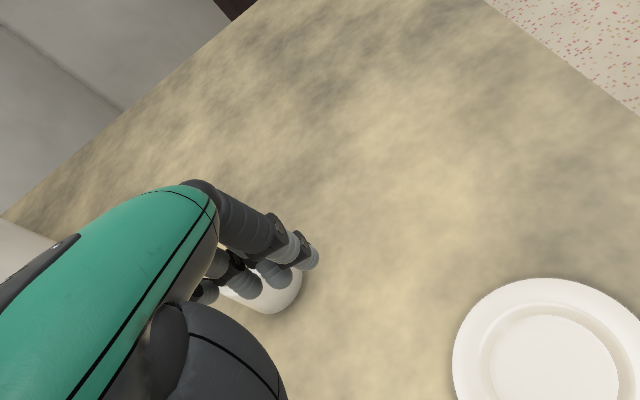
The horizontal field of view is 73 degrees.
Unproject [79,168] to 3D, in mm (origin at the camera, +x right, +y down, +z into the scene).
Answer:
(-620, -81, 1116)

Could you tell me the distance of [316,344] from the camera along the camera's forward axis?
498 millimetres

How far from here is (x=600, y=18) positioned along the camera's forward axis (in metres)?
1.544

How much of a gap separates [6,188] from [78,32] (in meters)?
1.336

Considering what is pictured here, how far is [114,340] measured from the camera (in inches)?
3.11

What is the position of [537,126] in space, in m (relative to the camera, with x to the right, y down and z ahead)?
(0.242, -0.082, 0.483)

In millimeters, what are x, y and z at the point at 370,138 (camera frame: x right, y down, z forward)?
(71, -87, 612)

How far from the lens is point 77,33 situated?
2.880 m

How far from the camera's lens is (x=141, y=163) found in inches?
37.25

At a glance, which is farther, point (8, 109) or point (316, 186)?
point (8, 109)

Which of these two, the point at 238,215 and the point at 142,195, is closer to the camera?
the point at 142,195

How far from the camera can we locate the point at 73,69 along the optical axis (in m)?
3.035

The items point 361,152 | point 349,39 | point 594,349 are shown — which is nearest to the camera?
point 594,349

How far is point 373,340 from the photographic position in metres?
0.464

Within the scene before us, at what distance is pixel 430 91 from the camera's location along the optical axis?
23.39 inches

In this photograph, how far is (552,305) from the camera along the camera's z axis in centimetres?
37.9

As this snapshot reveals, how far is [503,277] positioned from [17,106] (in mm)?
2822

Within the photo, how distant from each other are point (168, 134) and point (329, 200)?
1.673 ft

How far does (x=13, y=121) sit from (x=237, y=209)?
2.770m

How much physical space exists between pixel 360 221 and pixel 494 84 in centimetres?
24.0

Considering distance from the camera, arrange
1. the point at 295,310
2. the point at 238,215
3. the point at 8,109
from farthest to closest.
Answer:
the point at 8,109 → the point at 295,310 → the point at 238,215

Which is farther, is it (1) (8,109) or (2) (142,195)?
(1) (8,109)

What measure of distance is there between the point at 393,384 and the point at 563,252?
0.206 m
